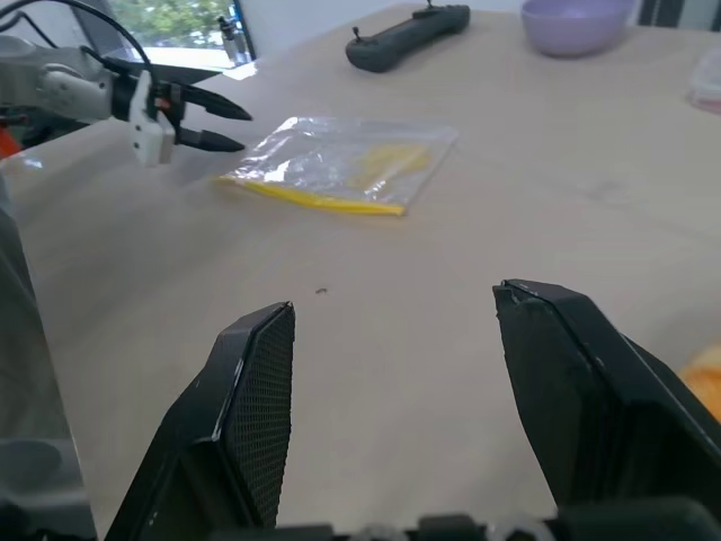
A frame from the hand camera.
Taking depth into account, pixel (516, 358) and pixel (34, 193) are 59.6 cm apart.
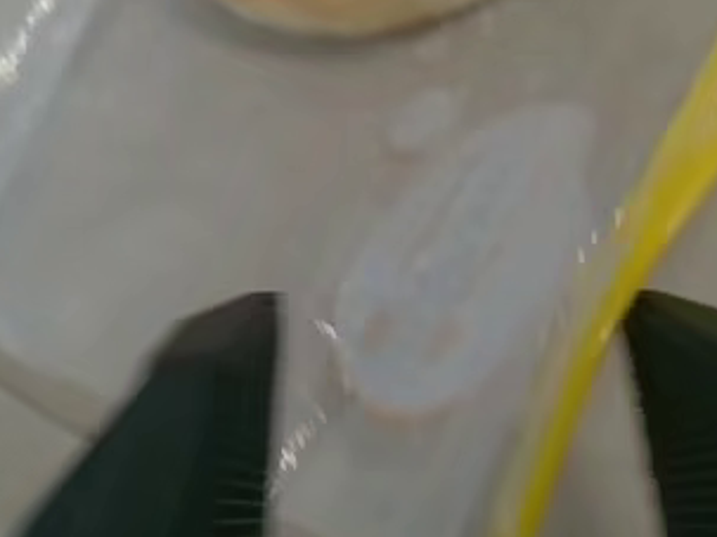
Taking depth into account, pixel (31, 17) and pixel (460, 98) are 8.9 cm apart.
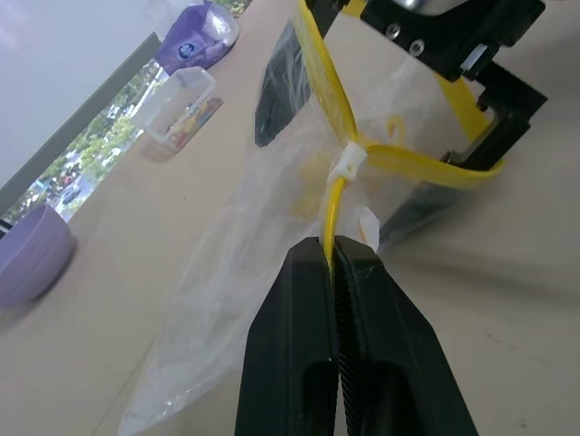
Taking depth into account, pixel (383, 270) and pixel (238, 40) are 51.2 cm apart.
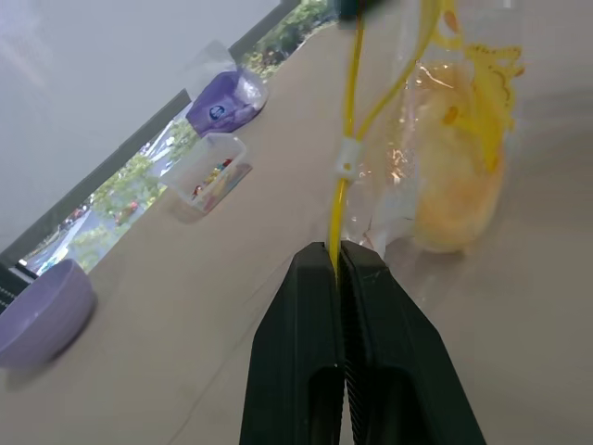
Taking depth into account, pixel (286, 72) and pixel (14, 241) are 51.8 cm apart.
